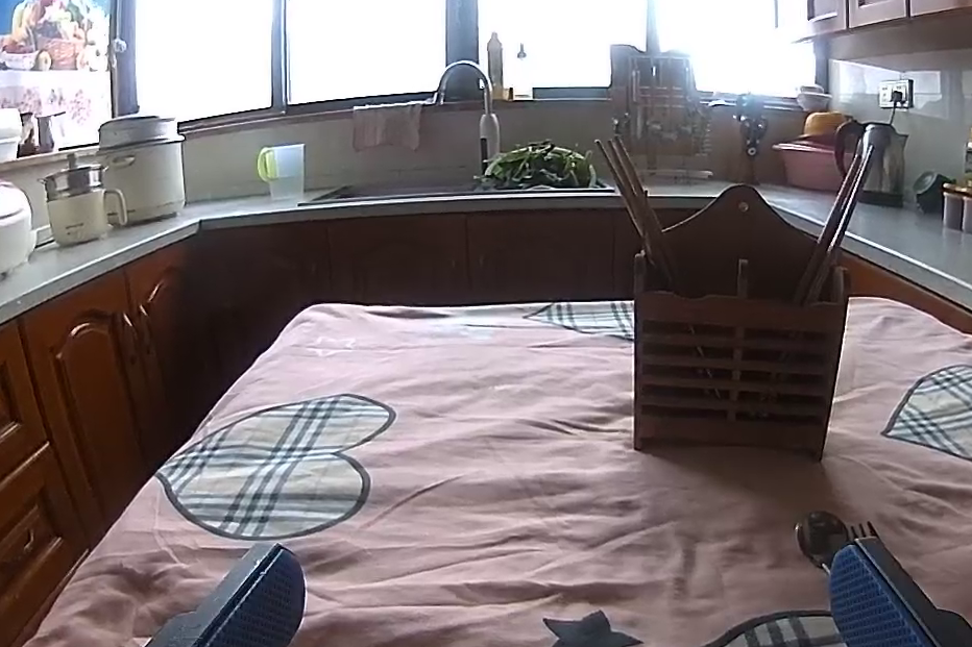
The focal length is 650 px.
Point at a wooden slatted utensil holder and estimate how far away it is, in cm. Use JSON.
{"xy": [738, 365], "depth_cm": 42.9}
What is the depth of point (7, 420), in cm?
76.5
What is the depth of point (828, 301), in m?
0.430
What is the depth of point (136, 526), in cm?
33.5
